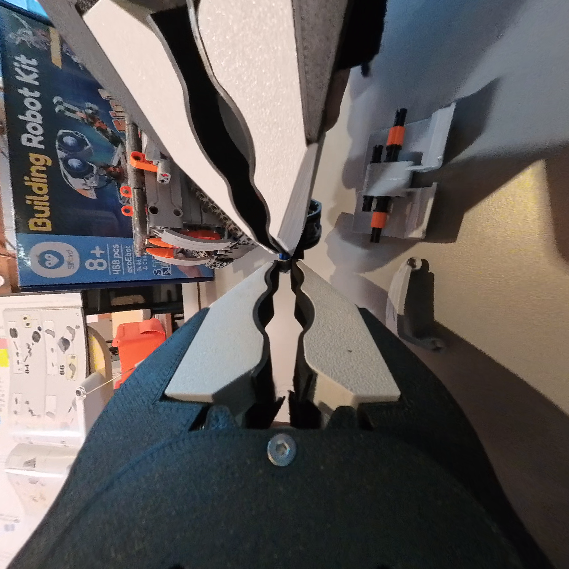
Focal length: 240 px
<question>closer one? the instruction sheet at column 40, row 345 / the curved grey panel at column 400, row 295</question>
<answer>curved grey panel</answer>
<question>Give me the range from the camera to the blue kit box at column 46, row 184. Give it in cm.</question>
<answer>27.9</answer>
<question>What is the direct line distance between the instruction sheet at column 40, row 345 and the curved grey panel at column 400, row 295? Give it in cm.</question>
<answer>42.9</answer>
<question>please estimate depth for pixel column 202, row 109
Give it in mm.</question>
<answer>81</answer>
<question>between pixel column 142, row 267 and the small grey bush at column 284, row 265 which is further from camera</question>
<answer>pixel column 142, row 267</answer>
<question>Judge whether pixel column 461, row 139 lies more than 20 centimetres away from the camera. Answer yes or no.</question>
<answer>No.</answer>
